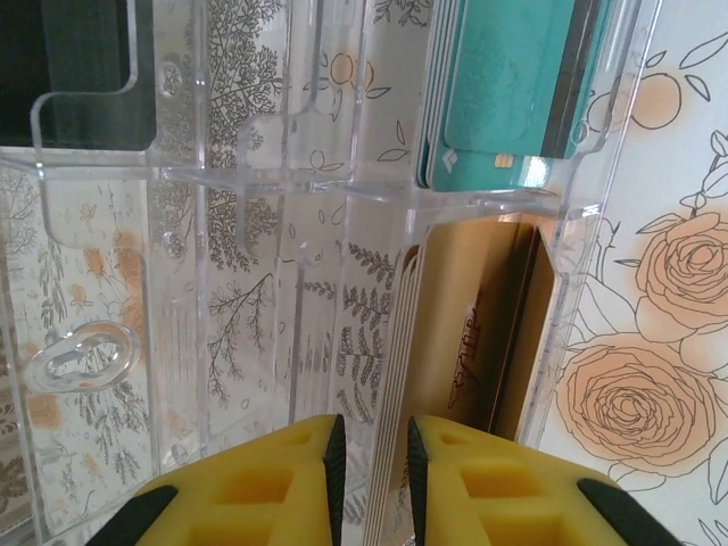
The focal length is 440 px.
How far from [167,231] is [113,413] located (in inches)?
6.05

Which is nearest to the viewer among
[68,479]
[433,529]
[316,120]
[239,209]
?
[433,529]

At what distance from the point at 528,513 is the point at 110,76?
10.5 cm

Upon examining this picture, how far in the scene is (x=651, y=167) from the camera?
10.9 cm

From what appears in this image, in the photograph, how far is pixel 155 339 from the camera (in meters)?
0.245

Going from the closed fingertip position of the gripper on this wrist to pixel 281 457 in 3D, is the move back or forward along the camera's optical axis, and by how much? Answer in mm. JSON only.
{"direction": "back", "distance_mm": 23}

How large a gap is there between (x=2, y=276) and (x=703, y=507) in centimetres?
44.0

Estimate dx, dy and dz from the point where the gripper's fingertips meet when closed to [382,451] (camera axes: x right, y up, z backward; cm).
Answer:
(0.2, -0.7, -0.9)

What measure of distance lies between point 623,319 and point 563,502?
0.255ft

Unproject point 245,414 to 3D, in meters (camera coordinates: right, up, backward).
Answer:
(-0.060, -0.069, -0.216)

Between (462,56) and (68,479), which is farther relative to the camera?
(68,479)

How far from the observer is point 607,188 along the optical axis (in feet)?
0.375

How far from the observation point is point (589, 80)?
0.107 m

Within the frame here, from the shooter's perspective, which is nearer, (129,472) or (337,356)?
(337,356)

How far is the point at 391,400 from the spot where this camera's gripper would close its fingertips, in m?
0.008

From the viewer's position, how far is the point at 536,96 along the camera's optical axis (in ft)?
0.310

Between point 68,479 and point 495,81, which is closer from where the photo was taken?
point 495,81

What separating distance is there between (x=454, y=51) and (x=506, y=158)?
0.094ft

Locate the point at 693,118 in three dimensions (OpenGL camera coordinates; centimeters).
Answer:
(7.6, 3.6, -10.3)

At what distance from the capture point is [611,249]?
4.62 inches

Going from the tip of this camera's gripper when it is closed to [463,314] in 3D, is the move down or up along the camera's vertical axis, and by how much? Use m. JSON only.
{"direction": "up", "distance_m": 0.025}

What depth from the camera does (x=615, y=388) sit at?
0.407 ft

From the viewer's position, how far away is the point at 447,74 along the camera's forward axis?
0.248 ft

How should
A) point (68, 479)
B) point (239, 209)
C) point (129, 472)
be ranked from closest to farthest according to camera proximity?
1. point (239, 209)
2. point (129, 472)
3. point (68, 479)

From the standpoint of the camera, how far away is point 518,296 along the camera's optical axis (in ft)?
0.409

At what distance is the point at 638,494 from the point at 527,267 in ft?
0.243

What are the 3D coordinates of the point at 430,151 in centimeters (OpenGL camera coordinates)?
(1.1, 2.2, -8.0)
